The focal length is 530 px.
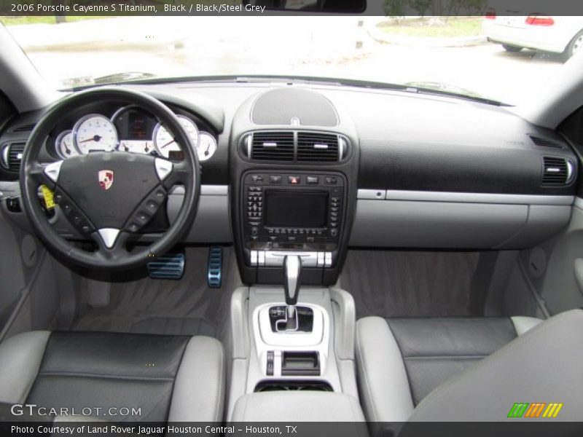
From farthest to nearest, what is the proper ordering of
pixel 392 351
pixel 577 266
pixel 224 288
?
1. pixel 224 288
2. pixel 577 266
3. pixel 392 351

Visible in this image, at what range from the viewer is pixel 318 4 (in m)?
1.97

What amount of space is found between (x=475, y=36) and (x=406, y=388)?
95.3 inches

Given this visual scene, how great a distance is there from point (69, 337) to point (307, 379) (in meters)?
0.97

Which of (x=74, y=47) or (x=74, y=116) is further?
(x=74, y=47)

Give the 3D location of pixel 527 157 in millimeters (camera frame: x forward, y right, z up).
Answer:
(2488, 1119, 288)

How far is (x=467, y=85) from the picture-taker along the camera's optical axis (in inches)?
117

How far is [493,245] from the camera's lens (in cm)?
281

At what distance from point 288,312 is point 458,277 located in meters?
1.44

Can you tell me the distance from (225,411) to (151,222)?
2.59ft

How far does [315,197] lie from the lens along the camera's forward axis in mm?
2297

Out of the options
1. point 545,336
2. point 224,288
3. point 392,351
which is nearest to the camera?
point 545,336

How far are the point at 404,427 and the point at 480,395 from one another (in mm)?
221

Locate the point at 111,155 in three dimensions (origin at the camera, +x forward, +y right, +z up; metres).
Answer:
(1.77, -0.61, 0.21)

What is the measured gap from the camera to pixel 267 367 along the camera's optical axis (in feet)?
7.06

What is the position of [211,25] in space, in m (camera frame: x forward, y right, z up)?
(2.95, -0.45, 1.09)

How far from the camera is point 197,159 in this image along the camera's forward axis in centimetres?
180

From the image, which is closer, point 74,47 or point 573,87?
point 573,87

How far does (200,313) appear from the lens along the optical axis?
309 centimetres

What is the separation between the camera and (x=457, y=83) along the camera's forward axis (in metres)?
2.93

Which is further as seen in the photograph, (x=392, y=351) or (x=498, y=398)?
(x=392, y=351)

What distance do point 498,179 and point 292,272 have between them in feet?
3.54

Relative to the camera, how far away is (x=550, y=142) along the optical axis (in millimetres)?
2576
